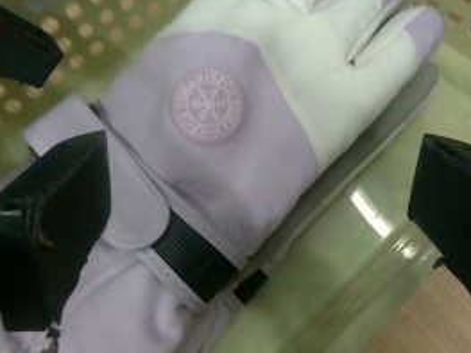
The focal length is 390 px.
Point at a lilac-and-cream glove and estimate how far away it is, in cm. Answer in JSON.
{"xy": [237, 103], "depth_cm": 15.3}
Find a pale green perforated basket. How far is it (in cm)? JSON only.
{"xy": [470, 22], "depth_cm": 21.3}
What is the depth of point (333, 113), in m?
0.153
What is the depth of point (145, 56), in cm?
16.8
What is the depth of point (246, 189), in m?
0.149
